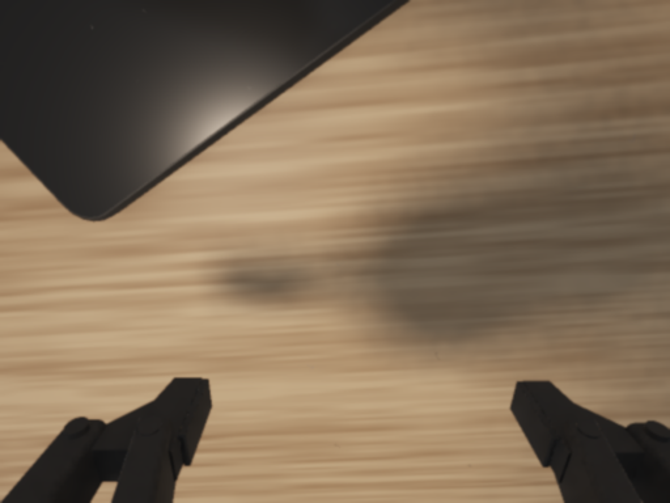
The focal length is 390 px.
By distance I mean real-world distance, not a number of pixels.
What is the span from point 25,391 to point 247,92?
154mm

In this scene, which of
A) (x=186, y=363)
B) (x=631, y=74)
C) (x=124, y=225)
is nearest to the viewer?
(x=631, y=74)

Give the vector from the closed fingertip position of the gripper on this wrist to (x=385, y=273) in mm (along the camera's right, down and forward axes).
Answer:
(10, -29, 33)

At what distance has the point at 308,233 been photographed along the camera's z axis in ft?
0.426

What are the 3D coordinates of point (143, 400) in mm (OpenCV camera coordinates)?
(-79, 61, 160)

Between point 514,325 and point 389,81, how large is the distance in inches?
3.77

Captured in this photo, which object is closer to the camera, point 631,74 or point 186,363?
point 631,74

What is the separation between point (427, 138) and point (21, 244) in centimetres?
13.9

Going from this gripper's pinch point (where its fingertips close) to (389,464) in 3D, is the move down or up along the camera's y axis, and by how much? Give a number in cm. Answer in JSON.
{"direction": "down", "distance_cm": 5.7}

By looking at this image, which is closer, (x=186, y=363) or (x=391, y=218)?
(x=391, y=218)

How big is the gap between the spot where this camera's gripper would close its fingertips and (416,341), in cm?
5.0

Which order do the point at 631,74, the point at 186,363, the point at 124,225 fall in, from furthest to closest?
the point at 186,363
the point at 124,225
the point at 631,74

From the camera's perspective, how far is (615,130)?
0.115 meters

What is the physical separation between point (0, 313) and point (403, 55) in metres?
0.167

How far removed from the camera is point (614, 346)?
14.5 centimetres

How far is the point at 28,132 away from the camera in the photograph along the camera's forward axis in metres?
0.111

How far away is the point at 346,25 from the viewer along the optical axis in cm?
9.8

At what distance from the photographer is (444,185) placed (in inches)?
4.82

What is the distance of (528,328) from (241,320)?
0.105m

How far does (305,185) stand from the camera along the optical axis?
0.123 meters

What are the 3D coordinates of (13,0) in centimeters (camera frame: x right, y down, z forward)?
(-8.0, -6.3, 9.8)

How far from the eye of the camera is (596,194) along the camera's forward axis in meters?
0.123

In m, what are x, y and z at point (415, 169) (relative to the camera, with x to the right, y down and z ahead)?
(0.025, -0.025, 0.121)

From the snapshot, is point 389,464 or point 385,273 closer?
point 385,273

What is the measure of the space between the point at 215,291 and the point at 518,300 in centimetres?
10.8

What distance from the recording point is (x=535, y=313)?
140 millimetres

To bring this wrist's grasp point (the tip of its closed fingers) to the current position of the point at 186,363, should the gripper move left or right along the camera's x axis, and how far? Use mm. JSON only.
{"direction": "left", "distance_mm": 65}
